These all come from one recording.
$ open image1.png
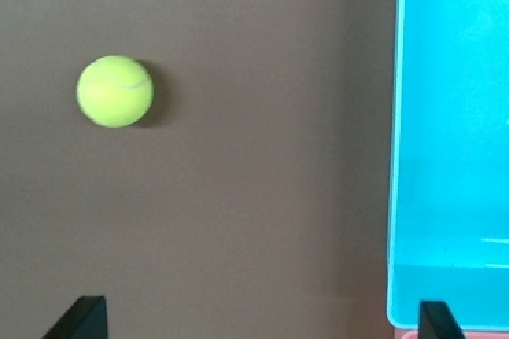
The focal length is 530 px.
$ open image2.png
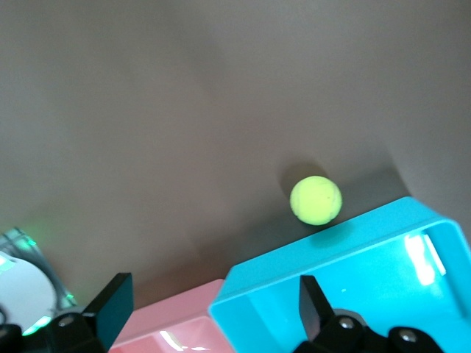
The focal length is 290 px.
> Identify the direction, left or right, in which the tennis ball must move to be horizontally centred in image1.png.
right
